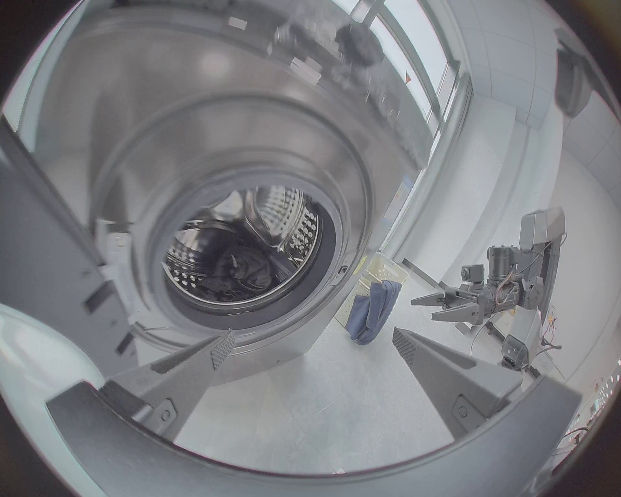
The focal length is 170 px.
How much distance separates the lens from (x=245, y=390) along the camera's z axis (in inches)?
16.44

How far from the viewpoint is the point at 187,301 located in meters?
0.256

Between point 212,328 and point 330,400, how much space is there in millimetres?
521

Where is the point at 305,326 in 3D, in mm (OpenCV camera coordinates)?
(-13, 219, 443)

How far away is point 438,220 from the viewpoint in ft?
5.981

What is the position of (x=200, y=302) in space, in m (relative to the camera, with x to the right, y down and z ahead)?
(-0.216, 0.107, 0.286)

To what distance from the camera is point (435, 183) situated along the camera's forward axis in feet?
5.554

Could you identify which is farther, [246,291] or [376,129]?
[246,291]

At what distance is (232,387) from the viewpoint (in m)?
0.408

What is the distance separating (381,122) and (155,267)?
329 mm

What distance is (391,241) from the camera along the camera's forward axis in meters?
2.057

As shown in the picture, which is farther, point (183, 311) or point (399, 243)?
point (399, 243)

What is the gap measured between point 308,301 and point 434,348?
1.051 feet

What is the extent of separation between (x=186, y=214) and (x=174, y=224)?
16 millimetres

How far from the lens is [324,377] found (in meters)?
0.556

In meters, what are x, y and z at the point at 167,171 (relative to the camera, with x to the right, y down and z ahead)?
(-0.124, -0.067, 0.111)

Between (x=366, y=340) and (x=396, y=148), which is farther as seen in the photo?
(x=366, y=340)

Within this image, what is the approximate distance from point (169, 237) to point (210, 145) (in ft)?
0.322

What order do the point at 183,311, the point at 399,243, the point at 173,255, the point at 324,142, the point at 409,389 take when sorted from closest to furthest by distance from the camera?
the point at 324,142 < the point at 183,311 < the point at 173,255 < the point at 409,389 < the point at 399,243

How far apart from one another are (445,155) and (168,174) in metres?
2.498

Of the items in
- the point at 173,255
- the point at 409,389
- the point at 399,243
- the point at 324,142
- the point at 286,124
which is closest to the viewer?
the point at 286,124

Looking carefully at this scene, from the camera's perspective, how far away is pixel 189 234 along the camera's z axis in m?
0.412

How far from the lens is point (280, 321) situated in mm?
344
